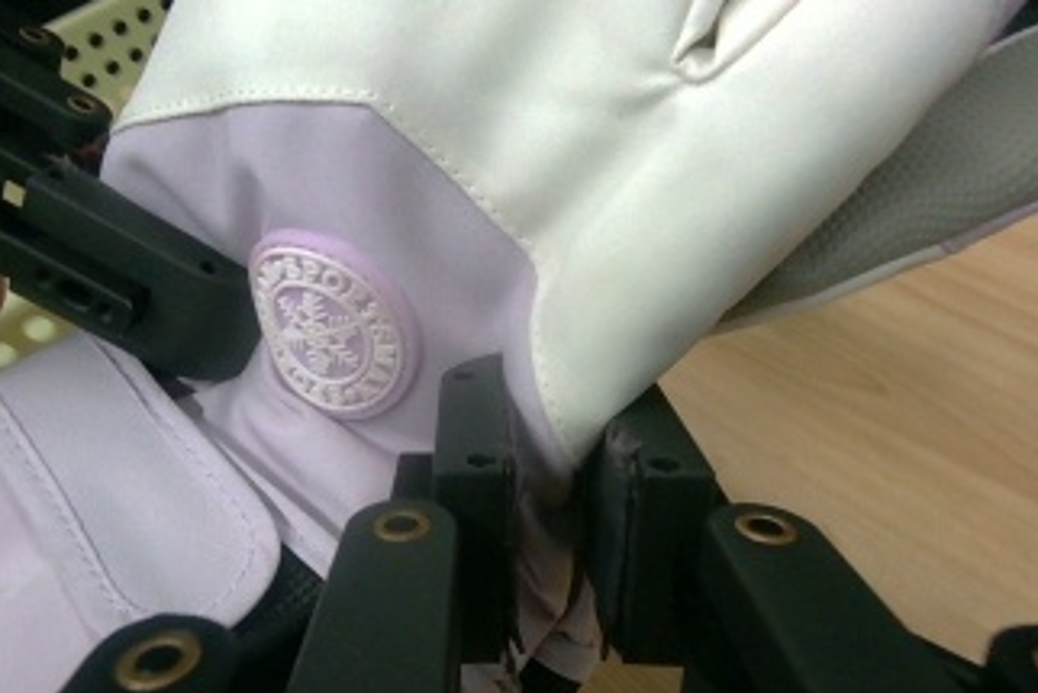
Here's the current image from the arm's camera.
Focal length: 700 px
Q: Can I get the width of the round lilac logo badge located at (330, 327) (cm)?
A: 2.6 cm
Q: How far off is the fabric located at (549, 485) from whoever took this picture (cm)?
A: 9.5 cm, roughly.
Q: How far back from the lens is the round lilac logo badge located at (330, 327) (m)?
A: Estimated at 0.095 m.
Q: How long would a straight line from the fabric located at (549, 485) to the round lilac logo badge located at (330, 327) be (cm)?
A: It comes to 3.7 cm.
